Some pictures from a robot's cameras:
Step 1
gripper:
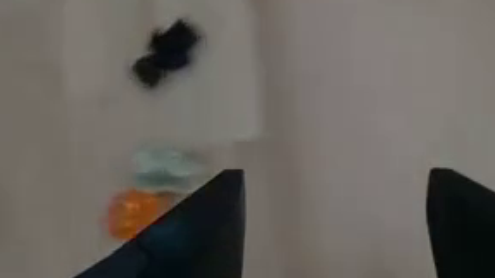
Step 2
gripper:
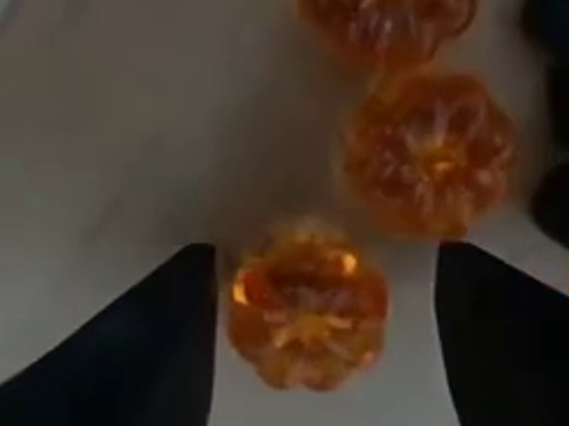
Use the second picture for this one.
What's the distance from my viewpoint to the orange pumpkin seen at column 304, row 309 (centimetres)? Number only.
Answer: 10.3
